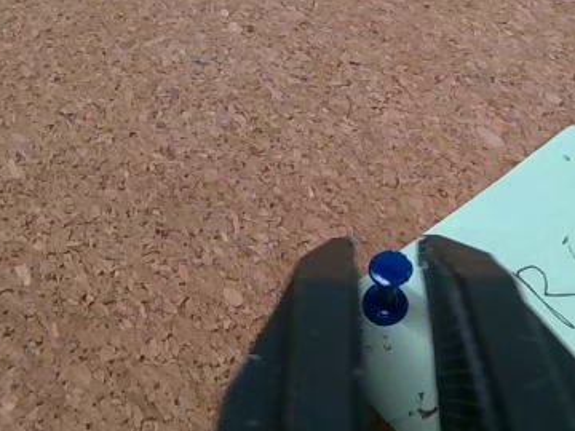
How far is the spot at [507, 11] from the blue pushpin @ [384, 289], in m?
Estimated: 0.095 m.
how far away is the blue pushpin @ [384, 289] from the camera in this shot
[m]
The depth is 0.103 m.
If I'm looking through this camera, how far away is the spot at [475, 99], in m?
It's about 0.137 m away.
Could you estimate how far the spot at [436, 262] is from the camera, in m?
0.089 m.
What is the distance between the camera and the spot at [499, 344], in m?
I'd say 0.069 m.
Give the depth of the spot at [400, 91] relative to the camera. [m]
0.139 m.
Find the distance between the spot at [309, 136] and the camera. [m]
Its depth is about 0.130 m.
